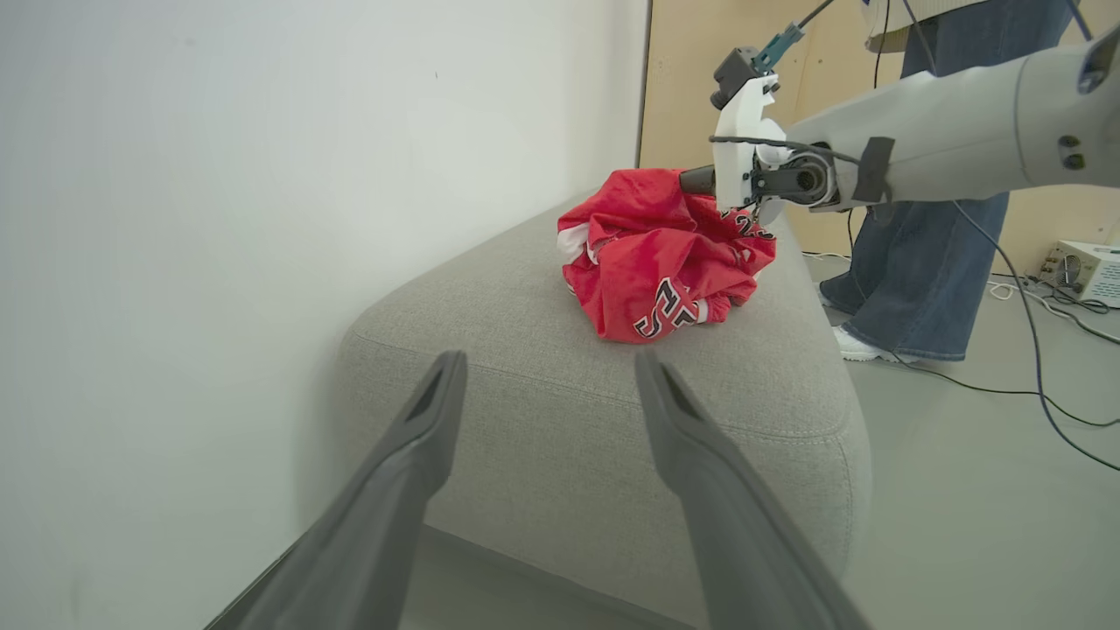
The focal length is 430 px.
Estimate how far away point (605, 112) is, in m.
1.320
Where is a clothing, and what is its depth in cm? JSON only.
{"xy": [923, 255], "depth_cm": 87.6}
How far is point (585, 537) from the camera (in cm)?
38.2
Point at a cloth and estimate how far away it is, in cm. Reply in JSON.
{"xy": [667, 259], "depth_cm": 36.1}
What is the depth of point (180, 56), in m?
0.335
